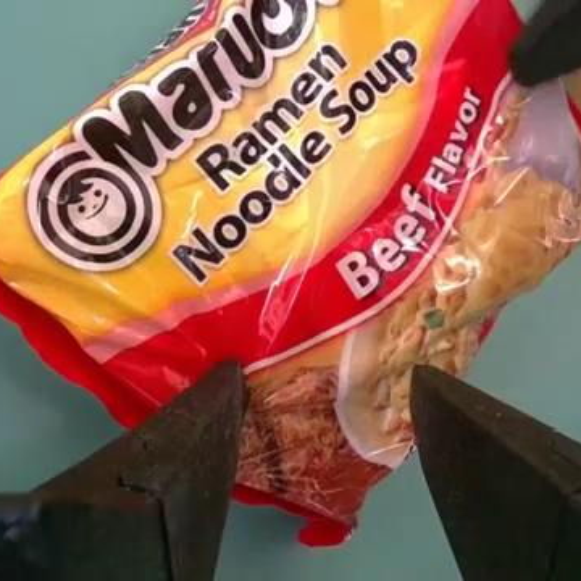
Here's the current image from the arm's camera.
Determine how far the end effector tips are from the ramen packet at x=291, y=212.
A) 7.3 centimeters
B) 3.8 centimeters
B)
